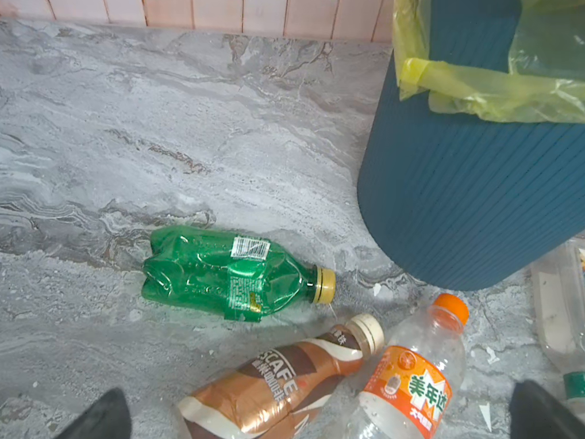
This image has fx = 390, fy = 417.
which direction does the bin at [482, 183] need to be dragged to reach the green bottle at [229, 274], right or left?
left
For the bin at [482, 183] to reach the location of the brown bottle at [245, 415], what distances along the camera's left/right, up/down and forward/back are needed? Use inches.
left 6.2, then down 5.4, then back 0.8
Moving the bin at [482, 183] toward the green bottle at [229, 274]: up or down, as seen in the picture?
down
